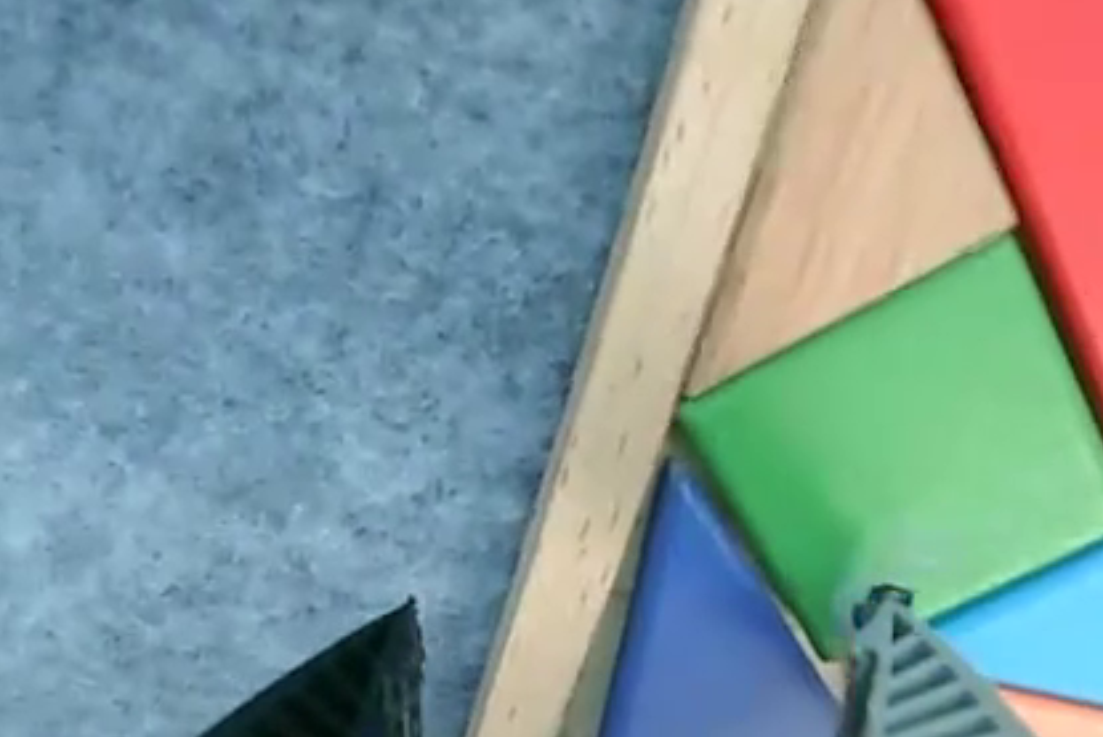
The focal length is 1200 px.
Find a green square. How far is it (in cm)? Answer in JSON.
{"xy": [918, 450], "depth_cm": 11.9}
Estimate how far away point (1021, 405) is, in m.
0.12
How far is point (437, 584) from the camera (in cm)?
14.0
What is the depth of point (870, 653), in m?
0.11
